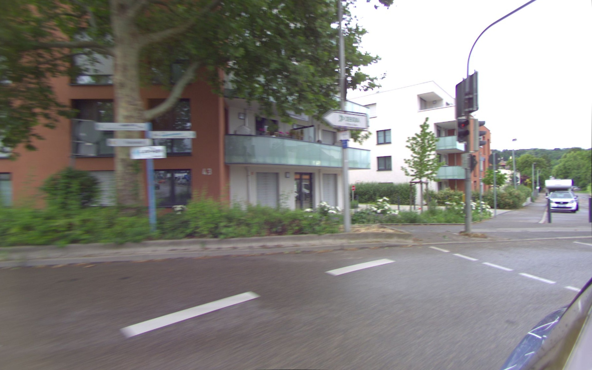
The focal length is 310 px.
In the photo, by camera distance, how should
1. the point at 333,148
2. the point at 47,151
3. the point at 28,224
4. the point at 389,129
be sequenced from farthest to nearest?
the point at 389,129, the point at 333,148, the point at 47,151, the point at 28,224

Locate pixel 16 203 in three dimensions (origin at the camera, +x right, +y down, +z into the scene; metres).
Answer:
(-5.63, 0.43, 6.24)

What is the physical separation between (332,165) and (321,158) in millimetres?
1038

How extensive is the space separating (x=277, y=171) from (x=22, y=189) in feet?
39.3

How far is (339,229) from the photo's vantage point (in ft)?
25.9

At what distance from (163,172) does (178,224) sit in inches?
325

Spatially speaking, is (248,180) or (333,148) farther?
(333,148)

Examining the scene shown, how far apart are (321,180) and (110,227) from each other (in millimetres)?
14785

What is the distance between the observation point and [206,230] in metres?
6.54

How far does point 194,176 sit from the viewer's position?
41.8 feet

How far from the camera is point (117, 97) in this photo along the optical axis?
22.4 ft

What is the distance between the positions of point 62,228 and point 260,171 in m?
11.3

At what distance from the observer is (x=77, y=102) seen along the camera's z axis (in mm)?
12864

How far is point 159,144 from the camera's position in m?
13.0

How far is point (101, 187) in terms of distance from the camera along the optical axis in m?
6.64

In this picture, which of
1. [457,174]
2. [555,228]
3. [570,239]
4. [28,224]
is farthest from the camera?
[457,174]

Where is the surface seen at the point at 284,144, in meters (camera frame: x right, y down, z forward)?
(-0.37, -1.75, 15.00)

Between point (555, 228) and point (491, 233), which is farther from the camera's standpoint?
point (555, 228)

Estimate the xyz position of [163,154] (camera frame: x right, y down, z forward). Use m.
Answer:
(-5.43, -1.11, 12.96)

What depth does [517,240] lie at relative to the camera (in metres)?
7.53

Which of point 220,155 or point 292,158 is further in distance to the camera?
point 292,158

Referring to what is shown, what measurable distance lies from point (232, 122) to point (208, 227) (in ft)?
31.5

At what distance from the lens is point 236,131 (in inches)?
544
